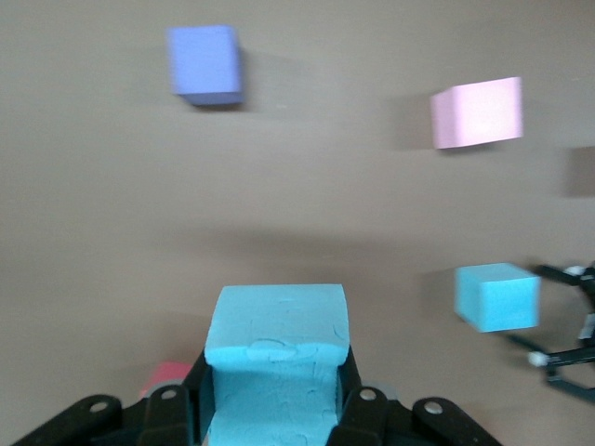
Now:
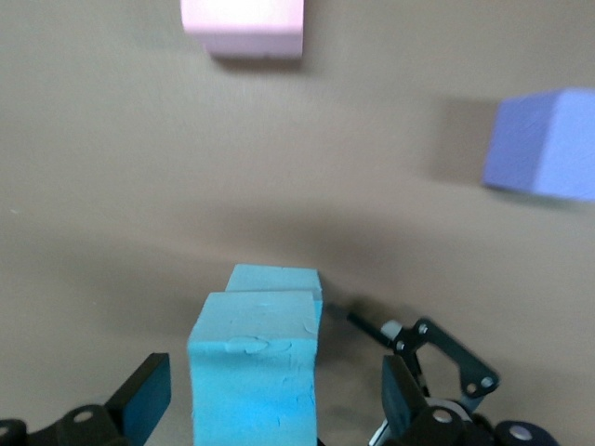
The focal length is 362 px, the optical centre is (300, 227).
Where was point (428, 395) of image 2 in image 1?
on the gripper
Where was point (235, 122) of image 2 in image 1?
[458, 181]
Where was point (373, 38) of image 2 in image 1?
[533, 122]
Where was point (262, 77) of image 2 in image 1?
[472, 153]
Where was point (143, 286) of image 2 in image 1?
[405, 288]
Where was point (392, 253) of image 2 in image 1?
[554, 243]
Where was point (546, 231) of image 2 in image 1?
out of view
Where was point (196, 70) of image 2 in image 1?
[435, 155]
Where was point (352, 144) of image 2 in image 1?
[526, 183]
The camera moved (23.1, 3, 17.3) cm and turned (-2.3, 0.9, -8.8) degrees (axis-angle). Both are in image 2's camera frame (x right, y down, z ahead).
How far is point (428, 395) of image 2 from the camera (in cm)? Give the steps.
Same point in image 1: it moves with the camera, so can't triangulate
Depth by eye ≈ 22.3 cm
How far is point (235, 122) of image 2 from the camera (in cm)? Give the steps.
Same point in image 1: (458, 181)
Lens distortion: small
Corrected for the turn = (458, 181) rotated by (2.3, -0.9, 8.8) degrees = (458, 191)
Parallax in x = 458 - 235 = 223 px
Pixels from centre = 458 - 300 = 158 px
Depth = (focal length × move right - pixels from centre × move ahead) / parallax = (362 × 23.1 - 158 × 17.3) / 223 = (8362.2 - 2733.4) / 223 = 5628.8 / 223 = 25.2 cm
